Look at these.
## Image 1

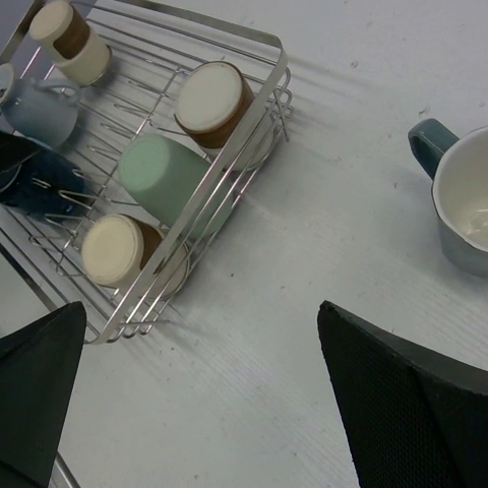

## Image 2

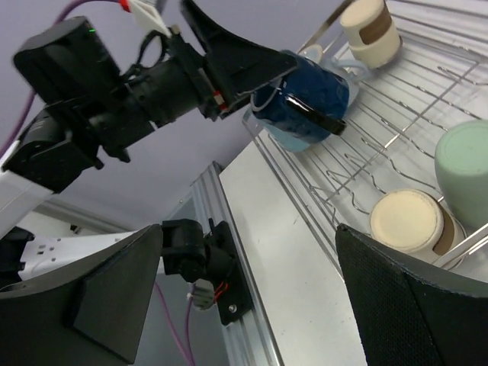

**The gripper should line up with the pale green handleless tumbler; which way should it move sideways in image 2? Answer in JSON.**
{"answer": "right"}

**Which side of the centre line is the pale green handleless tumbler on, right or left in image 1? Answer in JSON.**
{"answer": "left"}

